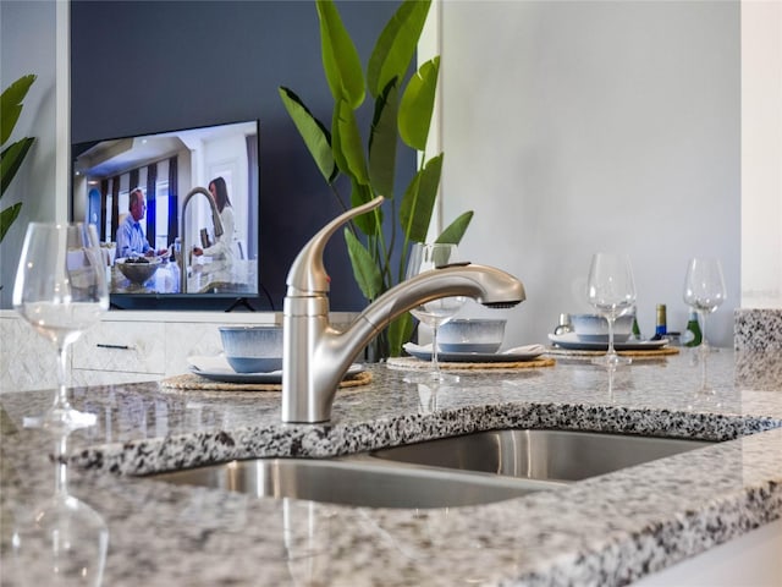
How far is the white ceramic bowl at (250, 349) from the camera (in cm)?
137.9
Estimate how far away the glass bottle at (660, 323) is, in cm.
316.6
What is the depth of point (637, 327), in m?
3.373
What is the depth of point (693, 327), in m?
3.276
